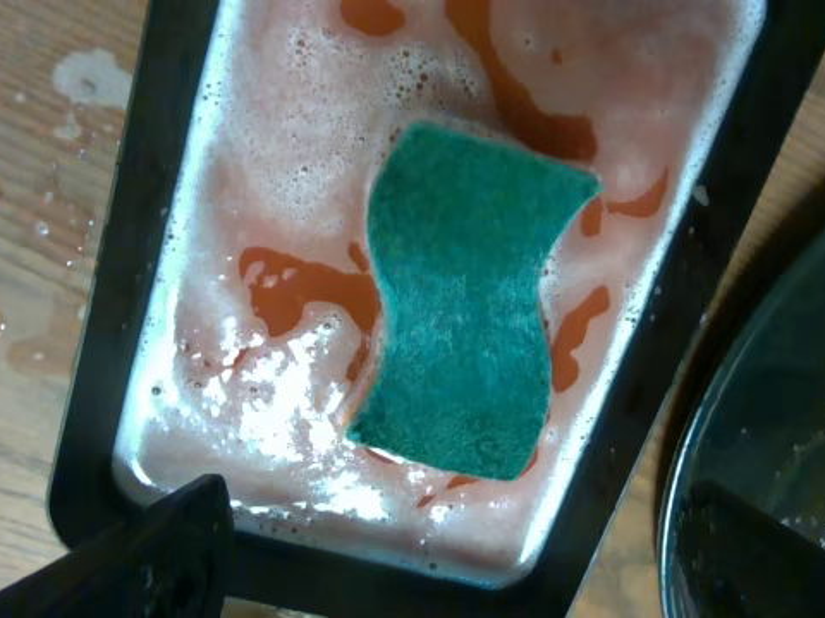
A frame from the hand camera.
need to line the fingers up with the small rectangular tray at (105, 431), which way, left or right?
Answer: Left
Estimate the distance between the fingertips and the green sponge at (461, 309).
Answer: About 94 mm
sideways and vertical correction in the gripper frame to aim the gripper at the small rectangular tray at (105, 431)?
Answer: Left: 127 mm, down: 57 mm
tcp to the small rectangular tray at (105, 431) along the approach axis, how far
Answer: About 91 mm
